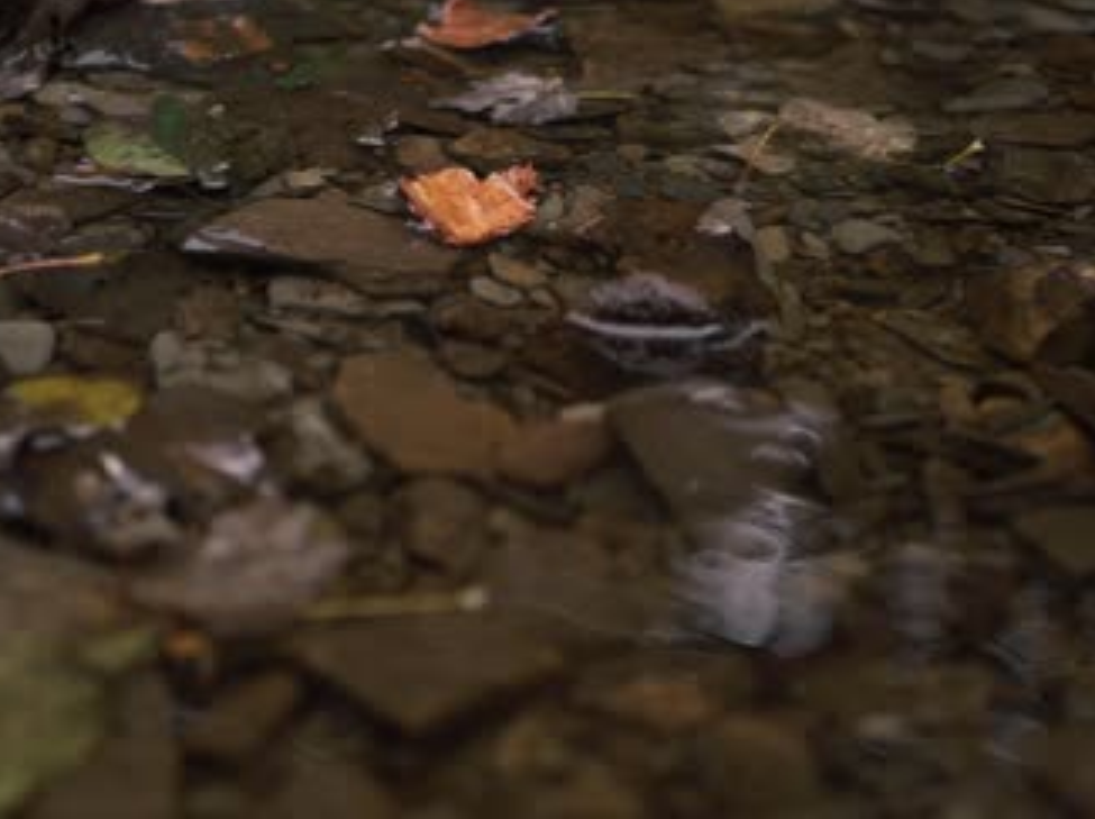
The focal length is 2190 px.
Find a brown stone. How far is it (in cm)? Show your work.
Pixel: (419, 416)
Endpoints: (338, 375), (496, 449)
Span in pixels = sqrt((496 - 338)^2 + (449 - 375)^2) = 174 px
Actual span ≈ 7.1 cm
Distance from the camera = focal length * actual span / span in pixels = 2190 * 7.1 / 174 = 89.4 cm
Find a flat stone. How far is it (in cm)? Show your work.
Pixel: (328, 244)
Endpoints: (193, 234), (453, 264)
Span in pixels = sqrt((453 - 193)^2 + (264 - 234)^2) = 262 px
Actual span ≈ 11.8 cm
Distance from the camera = focal length * actual span / span in pixels = 2190 * 11.8 / 262 = 98.6 cm
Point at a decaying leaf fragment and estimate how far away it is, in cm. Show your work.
Pixel: (473, 203)
Endpoints: (412, 203), (534, 203)
Span in pixels = 534 - 412 = 122 px
Actual span ≈ 5.7 cm
Distance from the camera = focal length * actual span / span in pixels = 2190 * 5.7 / 122 = 102.3 cm
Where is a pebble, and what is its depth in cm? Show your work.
Pixel: (429, 665)
Endpoints: (304, 665), (560, 665)
Span in pixels = 560 - 304 = 256 px
Actual span ≈ 9.1 cm
Distance from the camera = focal length * actual span / span in pixels = 2190 * 9.1 / 256 = 77.8 cm
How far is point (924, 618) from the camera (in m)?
0.821
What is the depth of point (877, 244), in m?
1.028
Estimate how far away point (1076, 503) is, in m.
0.869
